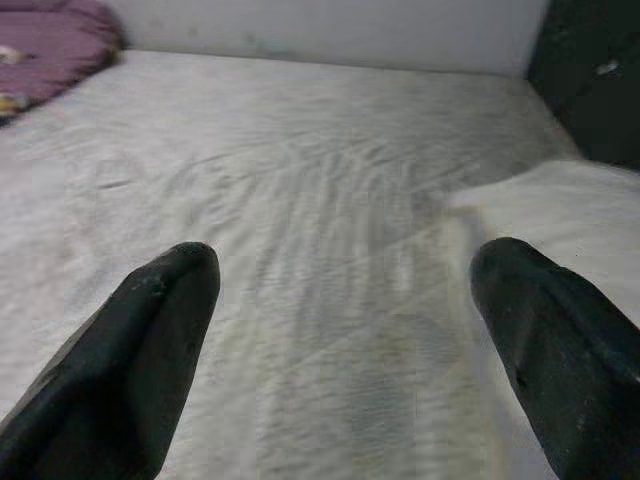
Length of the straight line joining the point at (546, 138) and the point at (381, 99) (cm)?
38.8 cm
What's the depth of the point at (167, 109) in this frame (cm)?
93.9 cm
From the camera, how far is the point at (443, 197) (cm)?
70.6 cm
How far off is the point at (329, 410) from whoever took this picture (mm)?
414 mm
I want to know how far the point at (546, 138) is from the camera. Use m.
0.881 m
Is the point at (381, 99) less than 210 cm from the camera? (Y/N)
Y
